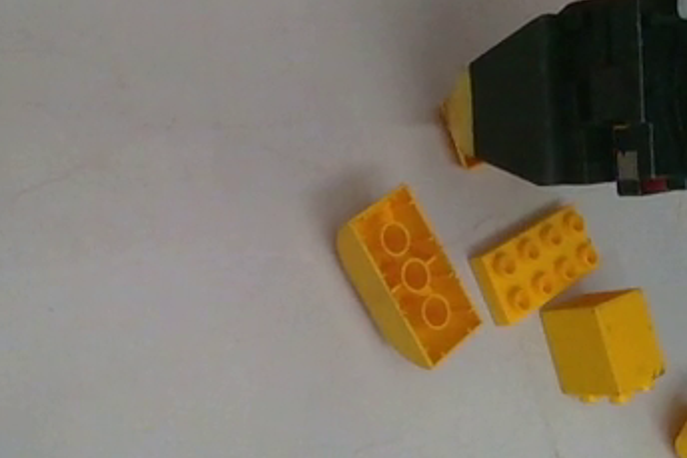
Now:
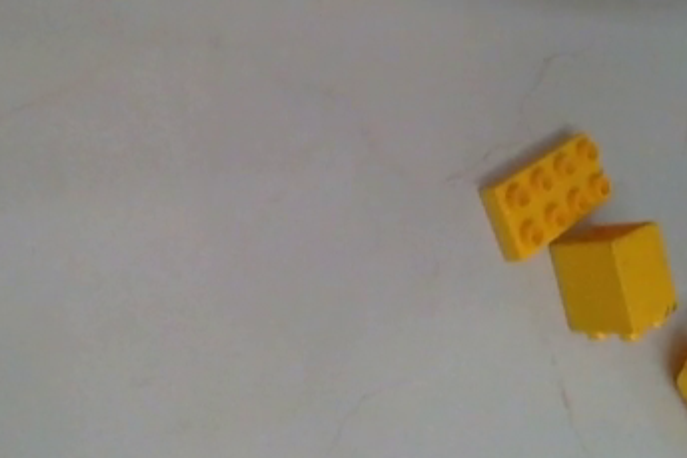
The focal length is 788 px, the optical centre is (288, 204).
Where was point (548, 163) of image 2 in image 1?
[534, 233]
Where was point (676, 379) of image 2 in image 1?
[674, 444]
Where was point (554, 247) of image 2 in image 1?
[543, 312]
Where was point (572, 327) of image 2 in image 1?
[564, 390]
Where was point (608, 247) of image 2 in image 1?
[592, 311]
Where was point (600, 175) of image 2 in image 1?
[587, 245]
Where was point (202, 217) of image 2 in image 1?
[204, 280]
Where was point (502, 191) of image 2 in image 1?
[489, 259]
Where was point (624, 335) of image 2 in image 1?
[612, 397]
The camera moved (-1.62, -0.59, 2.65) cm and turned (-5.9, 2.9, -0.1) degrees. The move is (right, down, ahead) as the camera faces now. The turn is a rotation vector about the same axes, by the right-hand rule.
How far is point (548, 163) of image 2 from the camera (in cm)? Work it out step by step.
Match in image 1: (534, 233)
Lens distortion: small
Corrected for the turn = (534, 233) rotated by (5.9, -2.9, 0.1) degrees = (491, 152)
Parallax in x = 491 - 548 = -57 px
Pixels from centre = 491 - 288 = 203 px
Depth = (focal length × move right - pixels from centre × move ahead) / parallax = (788 × (-1.62) - 203 × 2.65) / (-57) = (-1276.56 - 537.95) / (-57) = -1814.51 / (-57) = 31.8 cm
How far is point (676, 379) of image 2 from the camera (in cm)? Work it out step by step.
Match in image 1: (674, 444)
Lens distortion: small
Corrected for the turn = (674, 444) rotated by (5.9, -2.9, 0.1) degrees = (616, 354)
Parallax in x = 616 - 676 = -60 px
Pixels from centre = 616 - 288 = 328 px
Depth = (focal length × move right - pixels from centre × move ahead) / parallax = (788 × (-1.62) - 328 × 2.65) / (-60) = (-1276.56 - 869.2) / (-60) = -2145.76 / (-60) = 35.8 cm
